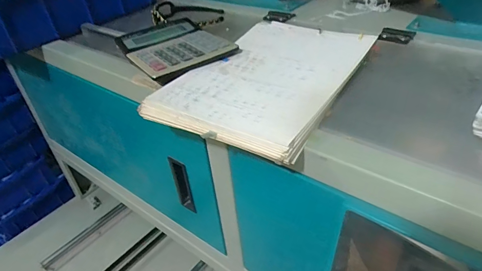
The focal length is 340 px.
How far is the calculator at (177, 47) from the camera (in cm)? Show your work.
Edge pixels: (115, 38), (238, 49)
Physical size: about 20.3 cm
Size in pixels = sqrt((238 - 115)^2 + (49 - 38)^2) = 123 px
Depth = focal length * physical size / size in pixels = 340 * 20.3 / 123 = 56.1 cm
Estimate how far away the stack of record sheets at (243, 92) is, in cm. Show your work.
Edge pixels: (139, 113), (377, 37)
Physical size: about 34.6 cm
Size in pixels = sqrt((377 - 139)^2 + (113 - 37)^2) = 250 px
Depth = focal length * physical size / size in pixels = 340 * 34.6 / 250 = 47.1 cm
